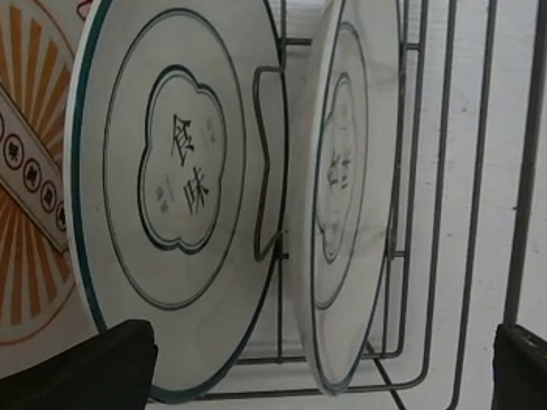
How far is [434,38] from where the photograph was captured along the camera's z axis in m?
0.335

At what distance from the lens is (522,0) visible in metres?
0.335

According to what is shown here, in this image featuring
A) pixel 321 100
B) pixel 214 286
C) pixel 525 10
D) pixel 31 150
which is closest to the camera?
pixel 321 100

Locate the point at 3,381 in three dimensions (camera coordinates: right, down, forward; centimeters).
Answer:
(-4.5, 3.0, 10.6)

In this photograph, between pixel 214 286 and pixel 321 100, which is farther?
pixel 214 286

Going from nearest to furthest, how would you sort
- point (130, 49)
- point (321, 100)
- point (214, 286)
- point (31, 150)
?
point (321, 100) → point (130, 49) → point (31, 150) → point (214, 286)

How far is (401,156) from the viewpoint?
0.347 metres

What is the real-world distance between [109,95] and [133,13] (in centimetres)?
2.7

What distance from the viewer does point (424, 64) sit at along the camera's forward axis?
337 mm

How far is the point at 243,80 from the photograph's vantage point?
0.297 metres

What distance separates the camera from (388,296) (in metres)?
0.361

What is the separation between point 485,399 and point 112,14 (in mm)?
327

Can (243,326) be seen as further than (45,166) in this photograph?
Yes

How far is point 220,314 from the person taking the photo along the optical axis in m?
0.283

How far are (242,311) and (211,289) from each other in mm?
26

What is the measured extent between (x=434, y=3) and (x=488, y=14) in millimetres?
32

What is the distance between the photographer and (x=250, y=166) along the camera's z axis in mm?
314

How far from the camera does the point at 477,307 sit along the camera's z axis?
370 mm

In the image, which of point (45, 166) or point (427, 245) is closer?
point (45, 166)

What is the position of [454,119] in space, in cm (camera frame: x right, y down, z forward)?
(10.3, -4.9, 34.5)

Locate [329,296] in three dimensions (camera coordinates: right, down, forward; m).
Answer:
(0.025, 0.040, 0.265)

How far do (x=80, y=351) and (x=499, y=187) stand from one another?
0.292 m
